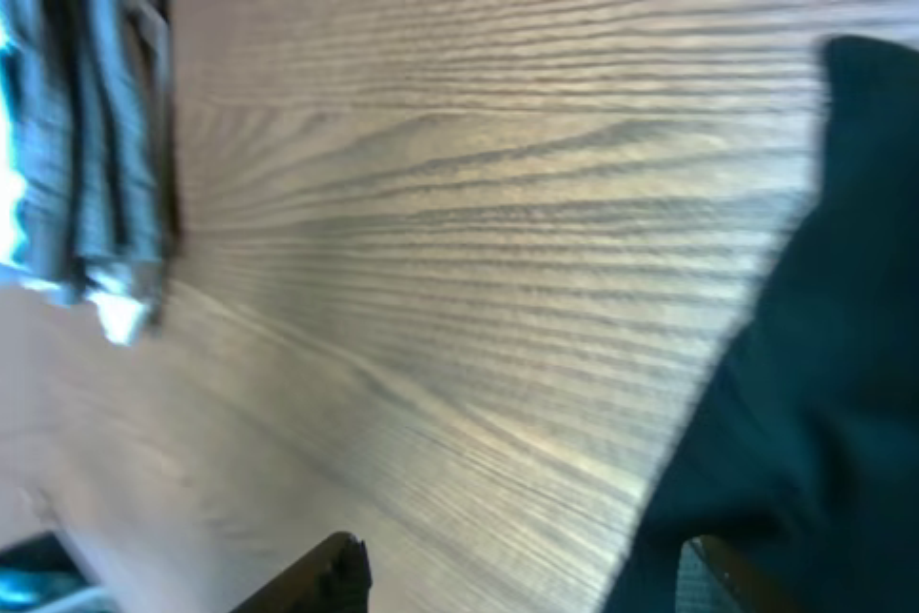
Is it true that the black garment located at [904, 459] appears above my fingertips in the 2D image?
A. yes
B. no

A

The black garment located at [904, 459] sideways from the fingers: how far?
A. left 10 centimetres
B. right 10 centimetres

B

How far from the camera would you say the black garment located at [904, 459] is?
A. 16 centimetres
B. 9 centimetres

A

